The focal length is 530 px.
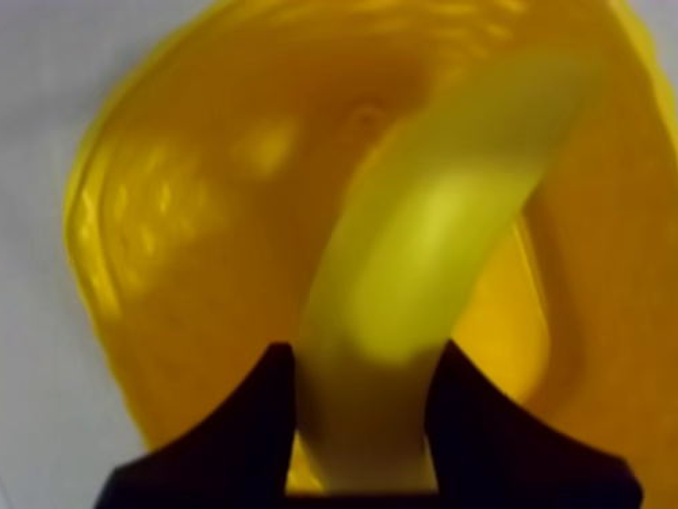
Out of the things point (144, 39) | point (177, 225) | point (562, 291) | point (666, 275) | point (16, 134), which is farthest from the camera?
point (16, 134)

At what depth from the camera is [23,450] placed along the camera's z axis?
0.32 meters

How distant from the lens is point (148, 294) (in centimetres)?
18.6

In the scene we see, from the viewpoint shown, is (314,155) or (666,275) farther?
(314,155)

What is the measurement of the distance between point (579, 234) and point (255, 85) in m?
0.14

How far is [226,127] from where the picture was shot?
20.7 cm

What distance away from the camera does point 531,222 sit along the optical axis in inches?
8.88

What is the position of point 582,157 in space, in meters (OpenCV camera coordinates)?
(0.086, -0.034, 0.169)

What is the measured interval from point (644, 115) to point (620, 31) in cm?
2.5

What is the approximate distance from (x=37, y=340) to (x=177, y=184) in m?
0.19

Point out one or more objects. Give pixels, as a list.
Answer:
- curved yellow toy banana (440, 230)

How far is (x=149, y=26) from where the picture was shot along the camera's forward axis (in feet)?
0.83

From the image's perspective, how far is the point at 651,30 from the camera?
0.21 metres

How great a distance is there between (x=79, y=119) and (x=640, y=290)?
294mm

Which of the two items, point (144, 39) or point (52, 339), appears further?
point (52, 339)

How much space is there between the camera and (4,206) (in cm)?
29.3

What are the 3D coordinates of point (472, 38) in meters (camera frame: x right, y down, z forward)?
(0.051, -0.083, 0.184)

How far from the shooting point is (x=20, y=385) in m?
0.31
